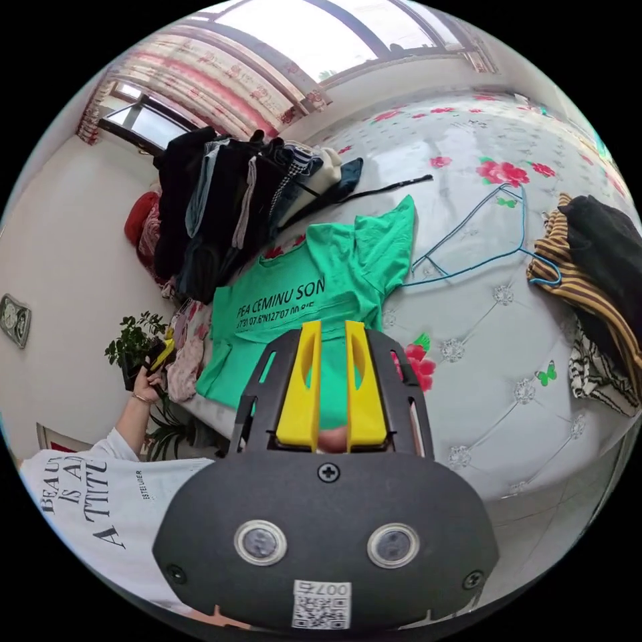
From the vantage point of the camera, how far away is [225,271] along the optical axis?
0.74 meters

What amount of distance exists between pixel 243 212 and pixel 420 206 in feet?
1.59

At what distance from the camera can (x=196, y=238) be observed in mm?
560

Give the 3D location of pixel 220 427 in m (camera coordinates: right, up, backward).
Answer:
(-0.296, -0.293, -0.454)

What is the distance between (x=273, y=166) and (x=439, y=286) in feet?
1.54

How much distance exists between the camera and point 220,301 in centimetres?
63.4

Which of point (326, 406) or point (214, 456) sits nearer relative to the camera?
point (326, 406)

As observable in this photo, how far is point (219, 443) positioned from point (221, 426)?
108.7 cm

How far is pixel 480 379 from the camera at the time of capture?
0.17 metres

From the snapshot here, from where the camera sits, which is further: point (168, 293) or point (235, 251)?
point (168, 293)

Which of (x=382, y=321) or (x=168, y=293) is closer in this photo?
(x=382, y=321)

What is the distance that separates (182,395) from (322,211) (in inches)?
34.16

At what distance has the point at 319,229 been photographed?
408mm

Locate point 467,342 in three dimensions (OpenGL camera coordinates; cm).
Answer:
(18.8, -2.0, -20.0)

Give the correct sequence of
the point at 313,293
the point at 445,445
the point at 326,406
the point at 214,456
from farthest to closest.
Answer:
the point at 214,456, the point at 313,293, the point at 326,406, the point at 445,445

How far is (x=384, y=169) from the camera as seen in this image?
43.0cm

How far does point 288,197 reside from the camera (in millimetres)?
489

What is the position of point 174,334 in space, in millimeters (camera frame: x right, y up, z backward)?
(-985, -47, -1023)

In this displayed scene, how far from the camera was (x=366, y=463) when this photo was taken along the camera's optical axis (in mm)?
45

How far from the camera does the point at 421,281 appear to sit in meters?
0.27

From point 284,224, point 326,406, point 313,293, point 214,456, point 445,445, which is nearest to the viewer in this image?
point 445,445

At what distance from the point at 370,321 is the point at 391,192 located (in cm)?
35.0

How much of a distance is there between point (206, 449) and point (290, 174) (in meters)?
1.74
